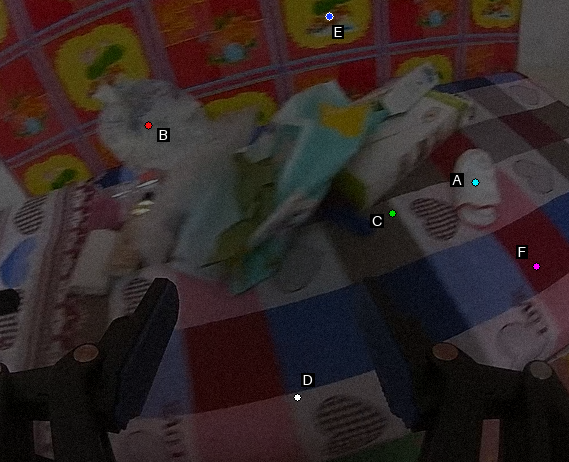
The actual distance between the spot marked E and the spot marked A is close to 27.3 centimetres.
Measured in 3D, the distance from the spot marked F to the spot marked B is 44.5 centimetres.
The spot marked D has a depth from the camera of 23.7 centimetres.
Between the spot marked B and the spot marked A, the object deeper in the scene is the spot marked B.
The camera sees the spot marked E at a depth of 38.4 centimetres.
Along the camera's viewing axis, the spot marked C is 33.6 centimetres out.
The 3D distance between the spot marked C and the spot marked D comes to 19.6 centimetres.
